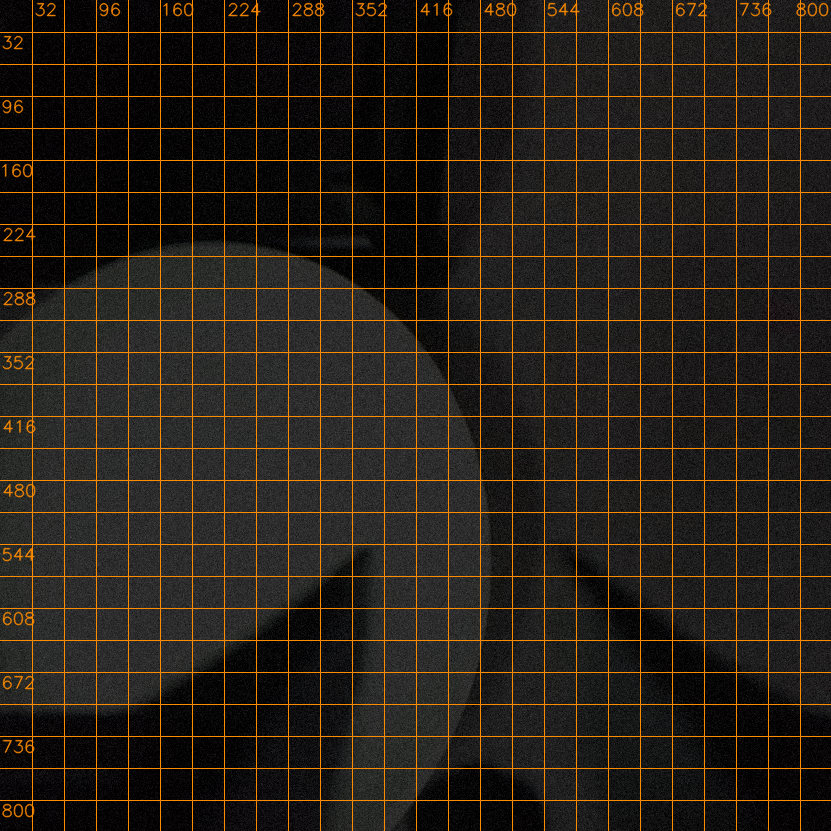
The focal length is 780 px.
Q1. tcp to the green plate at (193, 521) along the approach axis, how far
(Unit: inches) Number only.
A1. 4.6

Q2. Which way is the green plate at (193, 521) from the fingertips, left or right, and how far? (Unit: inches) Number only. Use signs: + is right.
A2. -3.6

